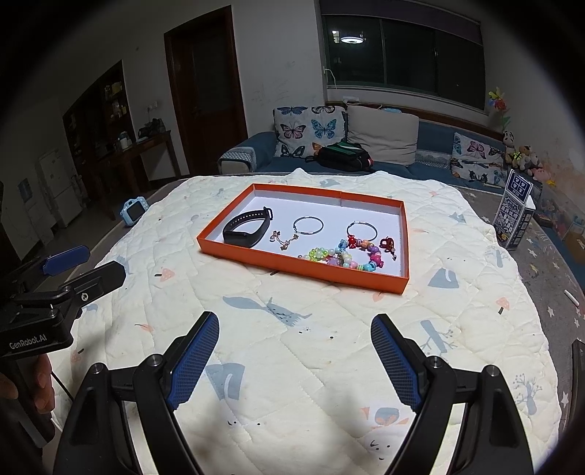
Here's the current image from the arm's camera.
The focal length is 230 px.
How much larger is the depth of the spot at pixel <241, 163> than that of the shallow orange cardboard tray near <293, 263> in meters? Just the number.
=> 1.08
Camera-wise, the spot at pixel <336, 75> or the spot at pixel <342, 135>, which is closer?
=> spot at pixel <342, 135>
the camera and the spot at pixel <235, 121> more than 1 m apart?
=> Yes.
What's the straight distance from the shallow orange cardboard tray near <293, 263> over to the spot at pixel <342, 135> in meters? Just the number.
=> 1.73
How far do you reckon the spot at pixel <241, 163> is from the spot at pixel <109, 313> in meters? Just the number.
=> 1.31
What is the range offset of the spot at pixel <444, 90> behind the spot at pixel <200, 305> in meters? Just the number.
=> 1.43
